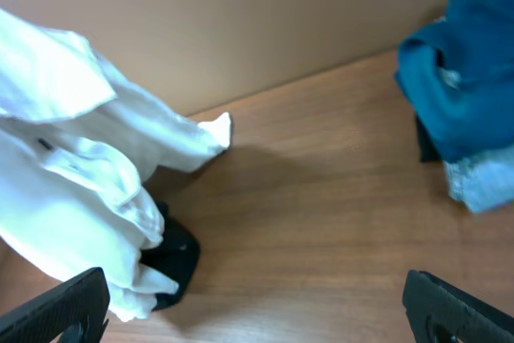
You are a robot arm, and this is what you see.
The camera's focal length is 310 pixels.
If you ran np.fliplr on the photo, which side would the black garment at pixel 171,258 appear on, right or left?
right
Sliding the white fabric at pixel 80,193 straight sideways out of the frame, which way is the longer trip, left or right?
right
